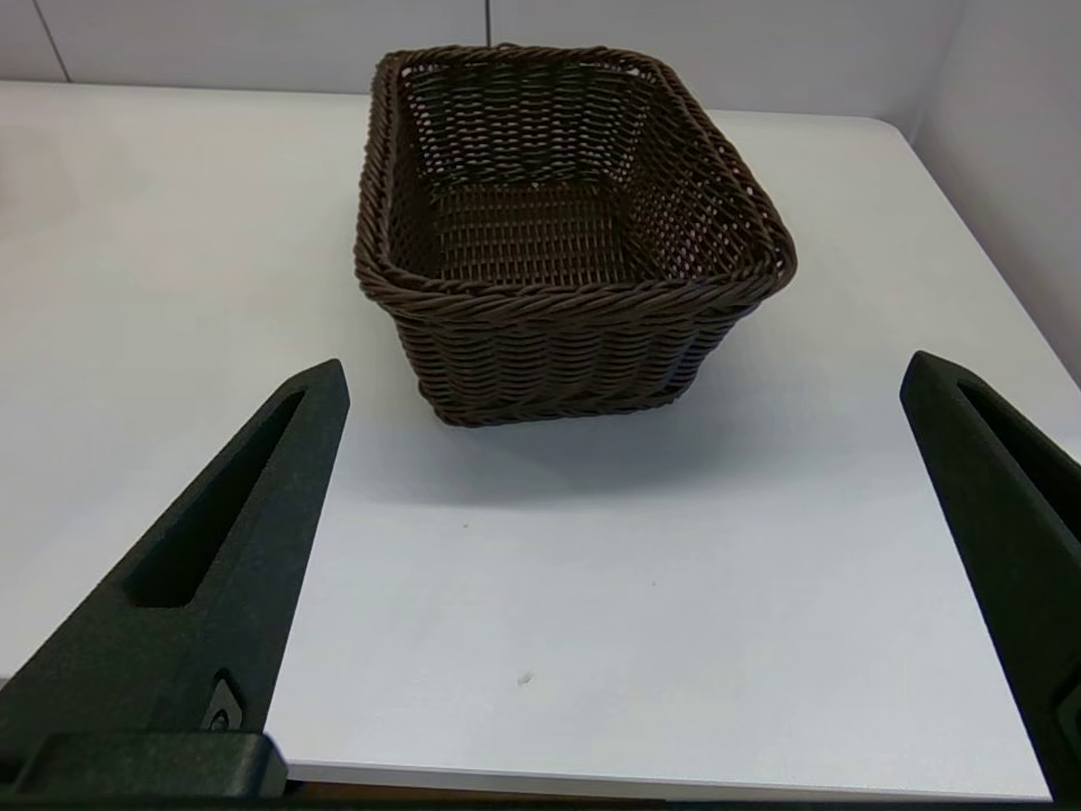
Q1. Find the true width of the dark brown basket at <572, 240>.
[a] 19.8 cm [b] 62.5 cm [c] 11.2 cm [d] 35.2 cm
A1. a

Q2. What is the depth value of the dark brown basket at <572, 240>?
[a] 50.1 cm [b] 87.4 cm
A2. a

